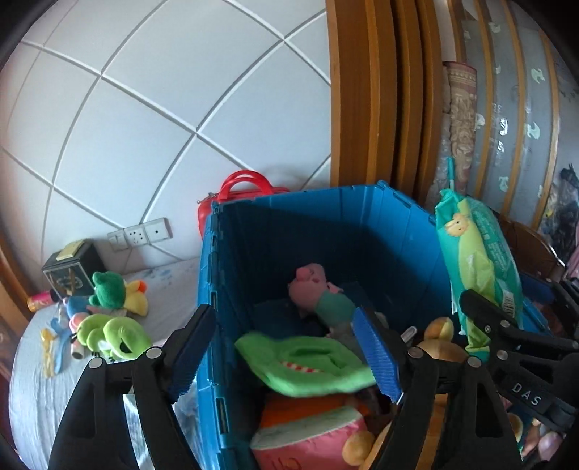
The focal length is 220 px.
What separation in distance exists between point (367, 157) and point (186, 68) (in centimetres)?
65.8

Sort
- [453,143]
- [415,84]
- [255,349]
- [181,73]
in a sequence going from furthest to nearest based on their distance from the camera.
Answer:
[453,143] → [415,84] → [181,73] → [255,349]

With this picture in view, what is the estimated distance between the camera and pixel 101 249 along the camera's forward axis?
645mm

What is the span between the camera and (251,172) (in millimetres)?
628

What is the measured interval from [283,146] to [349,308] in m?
0.547

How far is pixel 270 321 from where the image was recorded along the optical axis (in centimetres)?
54.6

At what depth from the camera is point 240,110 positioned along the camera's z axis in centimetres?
58.8

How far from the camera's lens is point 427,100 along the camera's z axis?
1.932 ft

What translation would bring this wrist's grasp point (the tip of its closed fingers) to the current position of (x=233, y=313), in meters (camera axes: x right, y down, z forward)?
(-0.066, 0.051, 0.139)

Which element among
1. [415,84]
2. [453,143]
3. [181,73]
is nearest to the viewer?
[181,73]

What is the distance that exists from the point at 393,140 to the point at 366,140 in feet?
0.327

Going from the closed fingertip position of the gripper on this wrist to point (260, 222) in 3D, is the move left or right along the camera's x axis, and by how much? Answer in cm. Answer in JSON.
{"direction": "left", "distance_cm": 5.5}

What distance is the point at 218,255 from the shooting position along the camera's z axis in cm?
29.3

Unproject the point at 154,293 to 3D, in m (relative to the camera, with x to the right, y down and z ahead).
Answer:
(-0.434, 0.153, 0.638)

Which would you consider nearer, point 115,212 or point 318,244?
point 318,244

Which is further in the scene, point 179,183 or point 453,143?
point 453,143

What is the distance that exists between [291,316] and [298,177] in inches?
19.03

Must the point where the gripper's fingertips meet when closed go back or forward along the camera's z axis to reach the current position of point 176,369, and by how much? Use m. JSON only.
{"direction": "back", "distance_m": 0.061}

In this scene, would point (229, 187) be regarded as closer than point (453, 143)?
Yes

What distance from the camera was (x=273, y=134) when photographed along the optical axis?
66.4 cm

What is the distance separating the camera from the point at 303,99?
0.622 m

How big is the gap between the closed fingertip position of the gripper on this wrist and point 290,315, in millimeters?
453

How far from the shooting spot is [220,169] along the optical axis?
673 millimetres

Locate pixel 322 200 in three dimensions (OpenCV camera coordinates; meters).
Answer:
(0.085, -0.105, 0.491)

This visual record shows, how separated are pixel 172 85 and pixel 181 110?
92 mm

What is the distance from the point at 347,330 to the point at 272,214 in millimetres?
284

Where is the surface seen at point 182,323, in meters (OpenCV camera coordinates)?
(-0.285, 0.211, 0.545)
